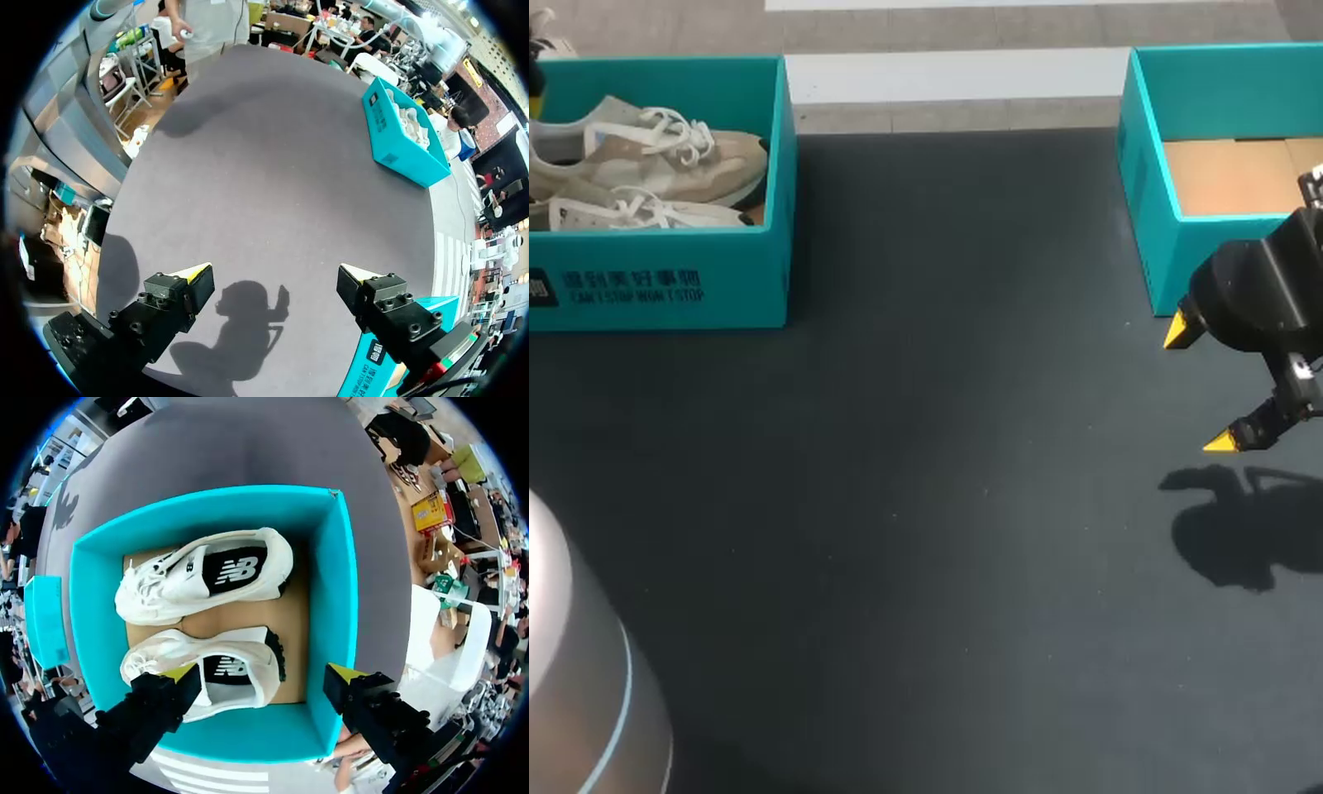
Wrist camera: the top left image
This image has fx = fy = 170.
The estimated depth of the shoebox seen at (x=397, y=140) from the camera is 14.3 inches.
Comparing the point at (x=239, y=82) with the point at (x=263, y=143), the object at greater depth is the point at (x=239, y=82).
Of the point at (x=312, y=230) and the point at (x=320, y=131), the more distant from the viewpoint is the point at (x=320, y=131).
The depth at the point at (x=327, y=183) is 15.7 inches.
Relative to the camera, the point at (x=294, y=318) sits at a depth of 11.3 inches.
The point at (x=246, y=153) has a depth from the camera of 15.1 inches.
Taking depth into account, the shoebox seen at (x=397, y=140) and the point at (x=294, y=318) are 19.5 inches apart.
